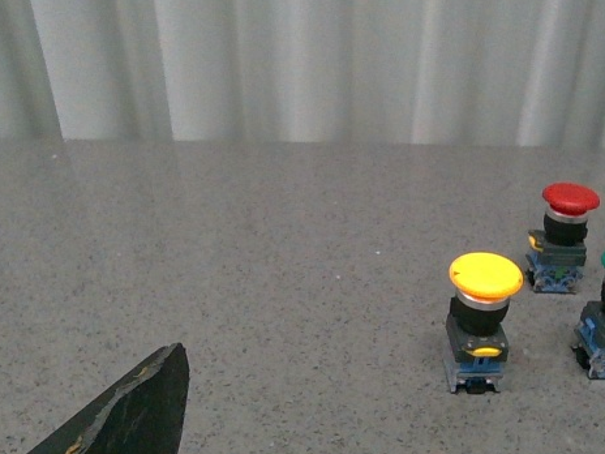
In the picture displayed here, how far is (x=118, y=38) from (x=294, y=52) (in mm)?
229

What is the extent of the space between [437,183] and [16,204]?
43.9 cm

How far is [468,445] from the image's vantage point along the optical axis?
25.6 centimetres

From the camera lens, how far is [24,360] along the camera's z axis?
33.2 cm

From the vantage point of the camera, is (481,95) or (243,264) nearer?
(243,264)

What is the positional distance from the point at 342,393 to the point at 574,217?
19.8 cm

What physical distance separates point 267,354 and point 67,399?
115 mm

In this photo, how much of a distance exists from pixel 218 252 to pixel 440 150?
0.36 metres

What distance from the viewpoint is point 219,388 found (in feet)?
0.99

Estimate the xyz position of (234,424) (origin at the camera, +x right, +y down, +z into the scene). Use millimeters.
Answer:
(-36, 105, 277)

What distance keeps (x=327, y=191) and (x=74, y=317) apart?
0.28 metres

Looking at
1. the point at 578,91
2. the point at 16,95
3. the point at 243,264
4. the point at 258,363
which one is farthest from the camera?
the point at 16,95

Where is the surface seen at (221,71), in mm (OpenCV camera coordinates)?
(-103, -199, 682)

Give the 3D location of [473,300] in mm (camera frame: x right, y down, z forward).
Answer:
(89, 38, 263)

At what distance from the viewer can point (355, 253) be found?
435 mm

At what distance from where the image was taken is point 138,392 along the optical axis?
0.08 meters

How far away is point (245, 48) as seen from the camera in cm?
67.2

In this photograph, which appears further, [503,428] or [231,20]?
[231,20]

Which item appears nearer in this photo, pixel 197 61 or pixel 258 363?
pixel 258 363

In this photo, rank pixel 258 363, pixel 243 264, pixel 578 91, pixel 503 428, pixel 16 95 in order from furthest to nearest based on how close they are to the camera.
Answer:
pixel 16 95, pixel 578 91, pixel 243 264, pixel 258 363, pixel 503 428

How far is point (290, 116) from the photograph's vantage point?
0.69 m

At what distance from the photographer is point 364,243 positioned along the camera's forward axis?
0.45 metres

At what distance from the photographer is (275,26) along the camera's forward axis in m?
0.65
